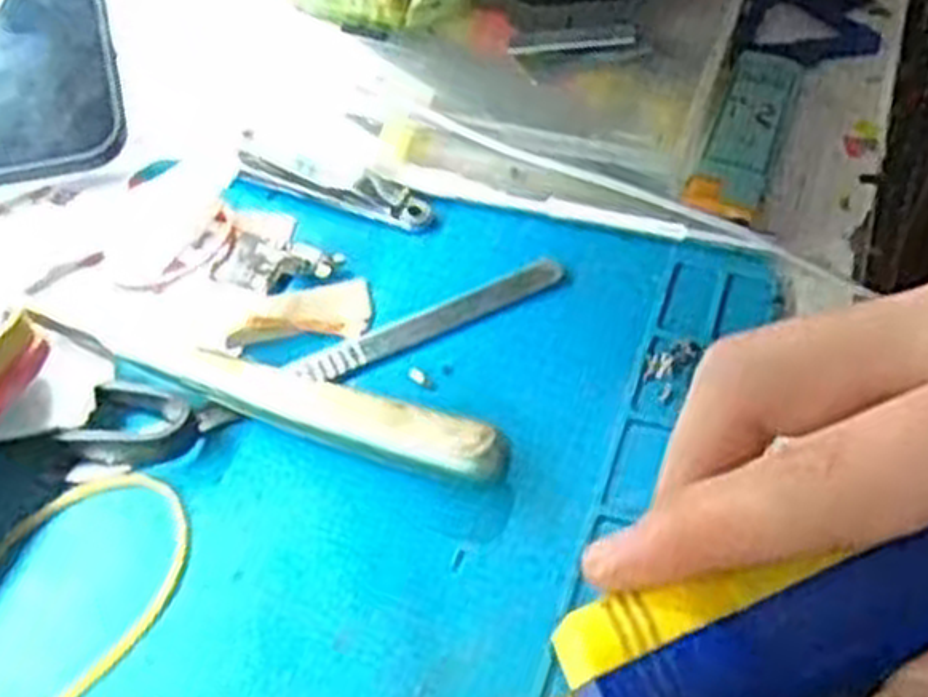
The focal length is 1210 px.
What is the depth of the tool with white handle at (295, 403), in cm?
29.7
